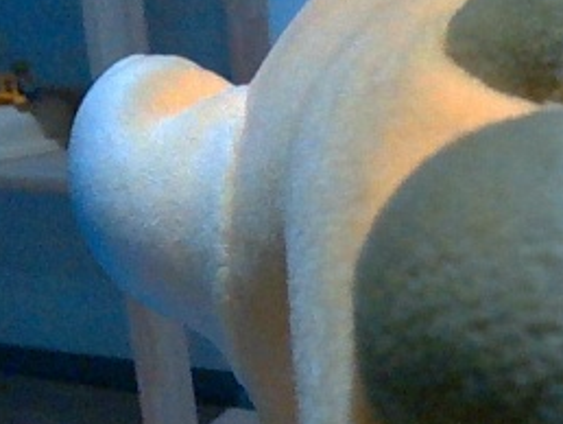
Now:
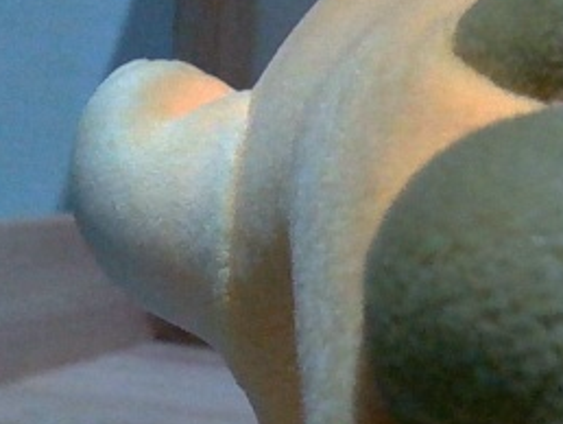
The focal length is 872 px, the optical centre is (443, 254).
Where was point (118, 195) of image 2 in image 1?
moved
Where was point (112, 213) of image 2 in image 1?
moved
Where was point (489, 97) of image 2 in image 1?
moved
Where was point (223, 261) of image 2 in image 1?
moved
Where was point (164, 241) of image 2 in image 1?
moved
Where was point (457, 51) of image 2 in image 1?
moved
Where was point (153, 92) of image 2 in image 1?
moved
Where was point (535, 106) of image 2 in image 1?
moved
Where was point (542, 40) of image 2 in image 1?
moved
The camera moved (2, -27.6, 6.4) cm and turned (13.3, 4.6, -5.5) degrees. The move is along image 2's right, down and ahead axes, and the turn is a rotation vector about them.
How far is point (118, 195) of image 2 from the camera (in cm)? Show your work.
Same point in image 1: it moved, so can't triangulate
Depth ~ 13.5 cm
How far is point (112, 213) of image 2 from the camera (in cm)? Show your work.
Same point in image 1: it moved, so can't triangulate
Depth ~ 13.5 cm
